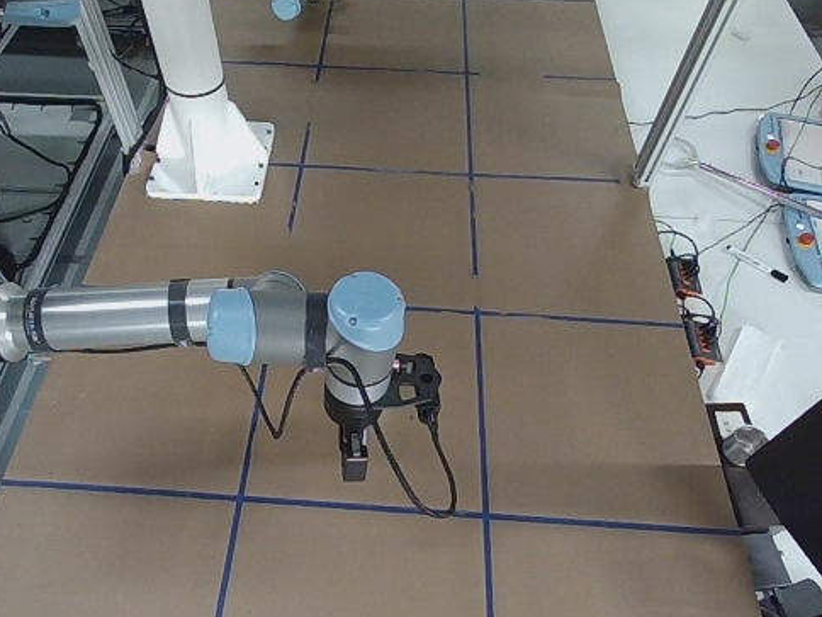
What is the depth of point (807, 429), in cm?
86.2
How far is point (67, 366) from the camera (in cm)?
115.9
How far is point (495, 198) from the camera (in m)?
1.43
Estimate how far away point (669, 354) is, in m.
1.18
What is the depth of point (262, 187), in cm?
142.9
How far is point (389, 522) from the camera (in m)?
1.00
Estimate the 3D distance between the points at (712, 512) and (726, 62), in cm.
152.0
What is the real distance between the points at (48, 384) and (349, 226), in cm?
67.2
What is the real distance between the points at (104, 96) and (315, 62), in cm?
62.6
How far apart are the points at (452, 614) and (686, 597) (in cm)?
35.1
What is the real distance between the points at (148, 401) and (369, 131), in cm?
85.7
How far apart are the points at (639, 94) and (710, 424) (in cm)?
110.7
